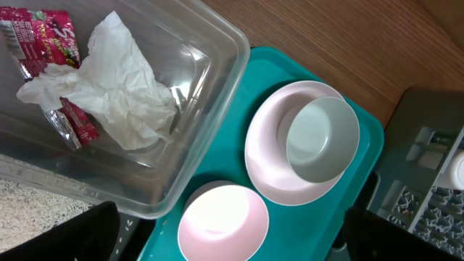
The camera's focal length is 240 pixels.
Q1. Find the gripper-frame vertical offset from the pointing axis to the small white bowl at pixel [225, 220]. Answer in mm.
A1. Move 193 mm down.

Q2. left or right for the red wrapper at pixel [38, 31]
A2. That's left.

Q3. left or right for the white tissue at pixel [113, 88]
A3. That's left.

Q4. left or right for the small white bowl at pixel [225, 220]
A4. That's left.

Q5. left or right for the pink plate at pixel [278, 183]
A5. That's right.

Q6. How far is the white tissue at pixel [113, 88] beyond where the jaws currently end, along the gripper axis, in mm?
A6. 165 mm along the approach axis.

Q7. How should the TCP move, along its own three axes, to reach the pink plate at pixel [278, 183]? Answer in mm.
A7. It's 69 mm right, 157 mm down and 216 mm forward in the gripper's frame.

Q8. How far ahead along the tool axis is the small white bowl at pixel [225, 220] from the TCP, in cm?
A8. Looks like 17.7 cm.

